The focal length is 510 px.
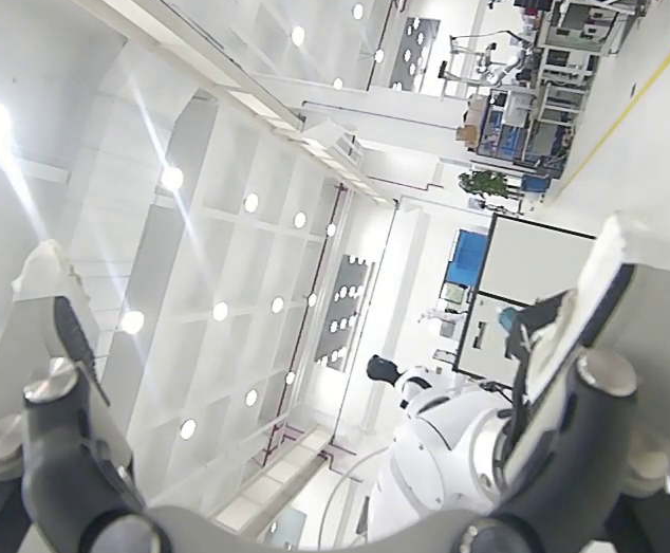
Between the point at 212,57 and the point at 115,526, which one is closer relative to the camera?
the point at 115,526

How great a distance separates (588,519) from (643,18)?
203.46 inches

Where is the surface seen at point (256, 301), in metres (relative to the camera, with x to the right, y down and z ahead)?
(-0.884, 0.307, 6.152)

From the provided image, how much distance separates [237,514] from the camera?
6.004 meters

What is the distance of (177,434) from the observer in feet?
17.504

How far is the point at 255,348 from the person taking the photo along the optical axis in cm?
630.2

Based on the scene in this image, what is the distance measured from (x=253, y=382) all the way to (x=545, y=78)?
15.979ft

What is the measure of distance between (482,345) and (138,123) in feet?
11.442

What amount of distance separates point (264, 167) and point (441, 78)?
2.439m

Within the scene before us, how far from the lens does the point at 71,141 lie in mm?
3714

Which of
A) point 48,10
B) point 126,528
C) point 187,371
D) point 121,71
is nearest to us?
point 126,528

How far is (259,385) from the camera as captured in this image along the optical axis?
6.619 metres

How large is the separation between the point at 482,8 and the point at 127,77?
13.987 ft

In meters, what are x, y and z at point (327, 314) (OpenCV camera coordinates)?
(-0.036, 0.499, 6.839)

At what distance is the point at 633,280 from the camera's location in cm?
8.4

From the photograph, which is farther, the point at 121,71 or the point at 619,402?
the point at 121,71

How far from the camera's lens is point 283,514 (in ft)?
19.999

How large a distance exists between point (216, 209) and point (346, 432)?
10.373 ft

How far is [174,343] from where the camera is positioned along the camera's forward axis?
5.027 meters

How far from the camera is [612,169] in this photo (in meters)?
3.856

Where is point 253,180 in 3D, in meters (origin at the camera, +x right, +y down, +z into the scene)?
(-0.864, -1.083, 5.638)

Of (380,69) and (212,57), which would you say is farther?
(380,69)

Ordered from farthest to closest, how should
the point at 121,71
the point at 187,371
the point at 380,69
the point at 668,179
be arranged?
the point at 380,69 > the point at 187,371 > the point at 121,71 > the point at 668,179
